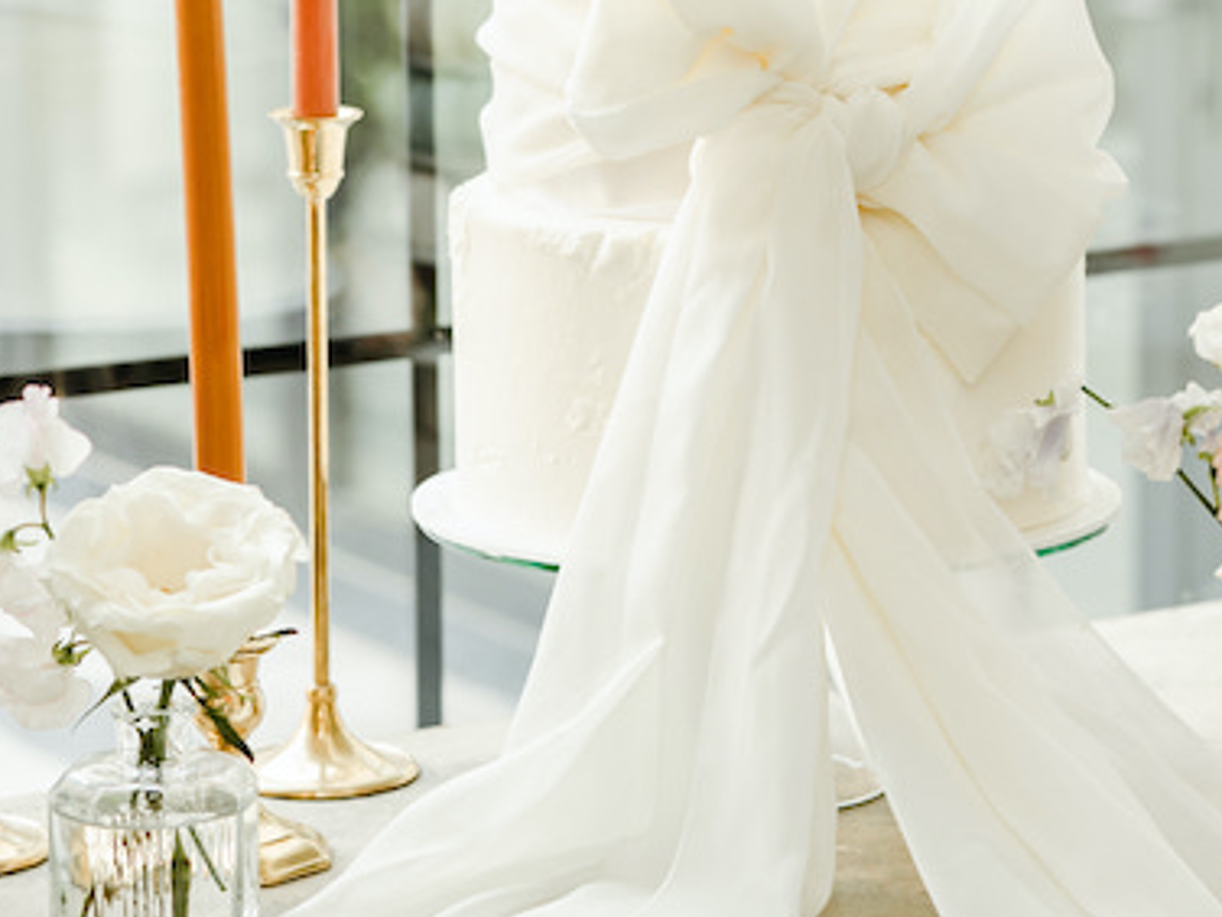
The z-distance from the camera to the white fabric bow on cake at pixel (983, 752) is 6 ft.
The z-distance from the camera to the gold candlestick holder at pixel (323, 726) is 6 ft.
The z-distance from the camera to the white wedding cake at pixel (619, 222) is 6 ft.
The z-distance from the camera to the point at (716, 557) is 6 ft.
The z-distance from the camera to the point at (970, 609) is 6 ft.
